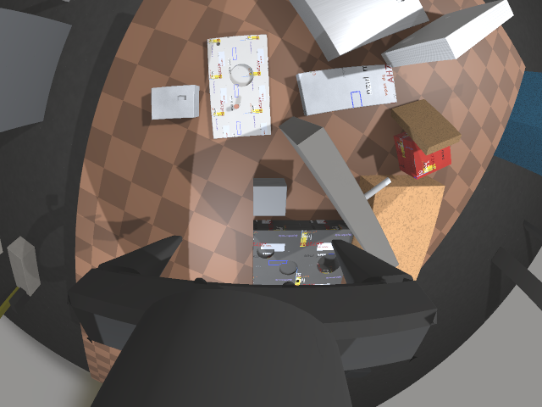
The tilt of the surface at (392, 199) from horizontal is 0°.
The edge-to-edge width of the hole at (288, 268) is 31 mm.
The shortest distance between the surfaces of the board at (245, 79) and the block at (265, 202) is 64 mm.
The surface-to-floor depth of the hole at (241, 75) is 6 mm.
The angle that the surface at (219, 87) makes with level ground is 0°.
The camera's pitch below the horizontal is 66°.
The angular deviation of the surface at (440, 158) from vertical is 90°.
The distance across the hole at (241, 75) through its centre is 32 mm.
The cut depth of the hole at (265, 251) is 6 mm.
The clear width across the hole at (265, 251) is 28 mm.
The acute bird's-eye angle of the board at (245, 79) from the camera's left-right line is 88°.
